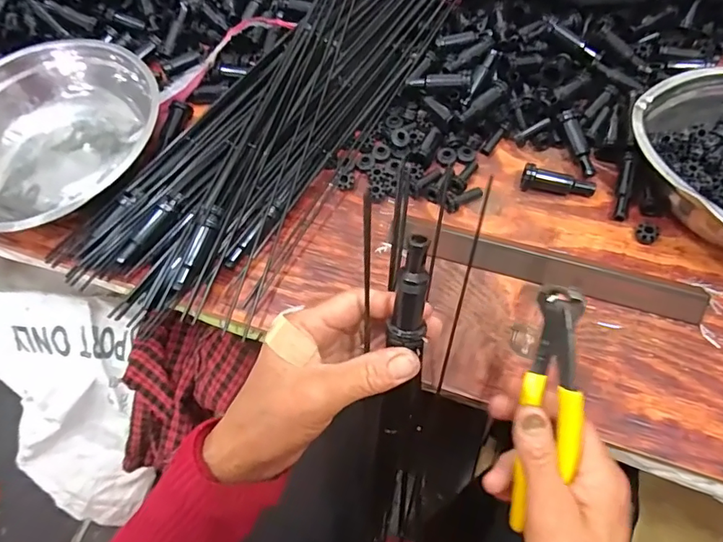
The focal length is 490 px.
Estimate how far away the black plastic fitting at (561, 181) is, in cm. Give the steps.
Endpoints: (520, 176), (596, 187)
Actual span ≈ 7.1 cm
Span in pixels = sqrt((596 - 520)^2 + (187 - 176)^2) = 77 px
Depth = focal length * actual span / span in pixels = 490 * 7.1 / 77 = 45.2 cm
